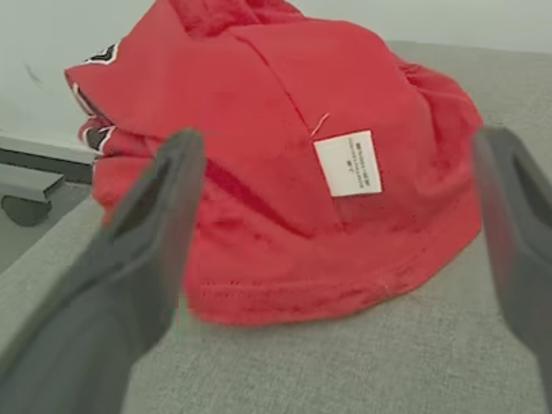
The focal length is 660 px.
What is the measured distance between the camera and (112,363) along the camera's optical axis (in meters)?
0.078

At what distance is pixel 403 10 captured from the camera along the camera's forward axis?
2.260ft

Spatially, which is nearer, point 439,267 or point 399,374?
point 399,374

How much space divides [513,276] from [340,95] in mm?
231

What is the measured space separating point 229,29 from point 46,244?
0.544 feet

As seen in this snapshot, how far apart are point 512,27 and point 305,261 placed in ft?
1.603

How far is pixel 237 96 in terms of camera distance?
1.012 ft

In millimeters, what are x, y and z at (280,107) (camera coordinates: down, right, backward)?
(-46, 3, -300)

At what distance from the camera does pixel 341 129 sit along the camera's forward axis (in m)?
0.294

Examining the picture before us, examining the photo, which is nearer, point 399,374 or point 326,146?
point 399,374

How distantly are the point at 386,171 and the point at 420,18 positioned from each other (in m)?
0.451

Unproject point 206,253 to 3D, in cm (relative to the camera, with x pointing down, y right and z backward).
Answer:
(1.9, -2.8, -28.2)

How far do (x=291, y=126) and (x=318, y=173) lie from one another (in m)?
0.025

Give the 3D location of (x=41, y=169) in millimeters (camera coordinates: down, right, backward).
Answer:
(-57, -347, -1002)

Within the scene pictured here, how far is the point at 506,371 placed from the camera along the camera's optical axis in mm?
254

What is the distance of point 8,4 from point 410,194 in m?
0.794

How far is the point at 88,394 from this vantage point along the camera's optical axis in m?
0.073

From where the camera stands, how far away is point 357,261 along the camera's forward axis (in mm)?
287

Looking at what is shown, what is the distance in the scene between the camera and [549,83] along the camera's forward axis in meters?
0.434

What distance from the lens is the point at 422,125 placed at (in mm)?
317
